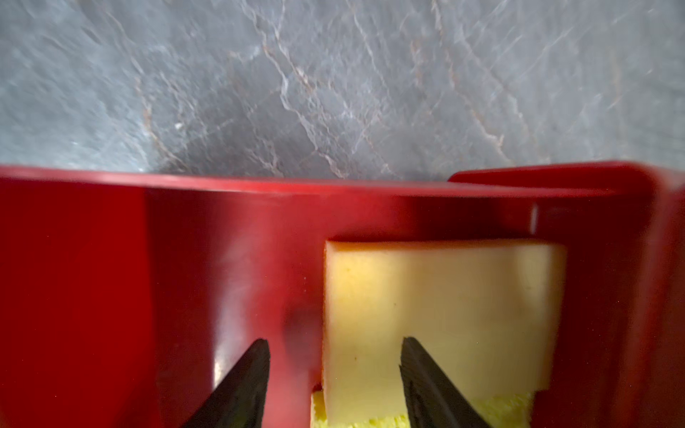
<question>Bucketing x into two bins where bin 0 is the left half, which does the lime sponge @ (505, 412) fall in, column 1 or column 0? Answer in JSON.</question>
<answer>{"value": "column 1"}</answer>
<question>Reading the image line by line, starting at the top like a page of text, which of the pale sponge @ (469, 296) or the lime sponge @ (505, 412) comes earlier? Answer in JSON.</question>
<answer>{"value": "the pale sponge"}</answer>
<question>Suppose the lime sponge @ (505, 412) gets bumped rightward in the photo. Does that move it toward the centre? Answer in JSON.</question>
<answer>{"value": "no"}</answer>
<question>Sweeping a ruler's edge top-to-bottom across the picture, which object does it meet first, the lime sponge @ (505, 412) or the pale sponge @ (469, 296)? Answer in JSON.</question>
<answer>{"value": "the pale sponge"}</answer>
